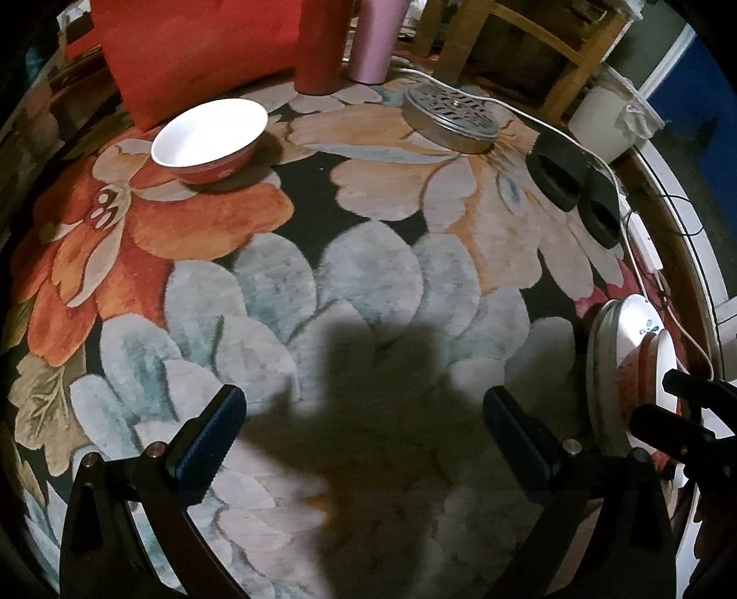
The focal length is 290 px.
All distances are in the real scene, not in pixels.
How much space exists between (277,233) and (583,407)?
0.34m

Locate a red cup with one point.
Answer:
[320, 43]

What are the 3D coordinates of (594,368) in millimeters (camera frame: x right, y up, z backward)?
(211, -63, -198)

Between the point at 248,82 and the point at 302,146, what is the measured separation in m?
0.17

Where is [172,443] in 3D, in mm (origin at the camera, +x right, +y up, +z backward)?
(-61, -44, -64)

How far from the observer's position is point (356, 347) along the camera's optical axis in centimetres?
19.4

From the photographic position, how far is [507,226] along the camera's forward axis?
0.906ft

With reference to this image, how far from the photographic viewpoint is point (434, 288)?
22.5 cm

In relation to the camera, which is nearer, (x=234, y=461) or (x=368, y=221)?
(x=234, y=461)

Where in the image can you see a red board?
(193, 49)

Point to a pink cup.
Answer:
[374, 36]

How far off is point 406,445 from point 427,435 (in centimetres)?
1.6

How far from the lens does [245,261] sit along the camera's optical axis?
0.656 feet

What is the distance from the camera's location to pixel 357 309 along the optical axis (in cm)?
20.5

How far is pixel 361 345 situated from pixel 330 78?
0.34m

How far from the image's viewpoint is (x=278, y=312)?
191 mm

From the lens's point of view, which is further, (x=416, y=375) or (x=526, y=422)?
(x=416, y=375)

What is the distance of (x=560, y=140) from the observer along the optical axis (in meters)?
0.33

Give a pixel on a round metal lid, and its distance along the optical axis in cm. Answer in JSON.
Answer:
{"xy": [450, 118], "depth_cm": 27.6}

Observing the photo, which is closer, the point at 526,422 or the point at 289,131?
the point at 526,422

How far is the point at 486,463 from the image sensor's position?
0.585ft
